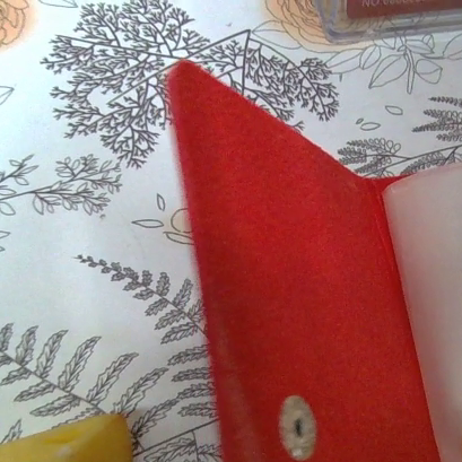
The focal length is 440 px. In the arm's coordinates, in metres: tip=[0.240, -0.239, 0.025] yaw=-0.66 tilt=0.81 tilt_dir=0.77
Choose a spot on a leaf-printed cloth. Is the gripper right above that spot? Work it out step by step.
Leaf-printed cloth: at (64, 316)
Going straight down, the gripper lands at: (290, 432)
Gap right in the image ≈ -0.055 m
Gap up in the image ≈ 0.027 m
Image right, in the arm's axes = (cos(yaw), sin(yaw)) = (cos(-0.66), sin(-0.66)) = (0.790, -0.613)
Image up, in the arm's axes = (-sin(yaw), cos(yaw)) = (0.613, 0.790)
Move = gap right · image right + gap up · image up = -0.055 · (0.790, -0.613) + 0.027 · (0.613, 0.790) = (-0.027, 0.055) m
Goal = tip + move = (0.240, -0.239) + (-0.027, 0.055) = (0.213, -0.184) m
Length of the move = √((-0.027)² + 0.055²) = 0.061 m
Lined up (within 0.02 m)? 0.061 ≥ 0.02, so no
